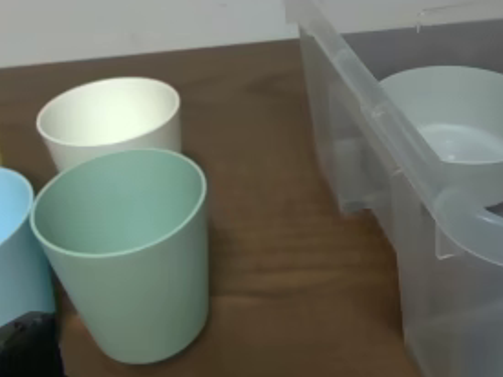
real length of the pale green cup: 10 centimetres
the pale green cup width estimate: 7 centimetres
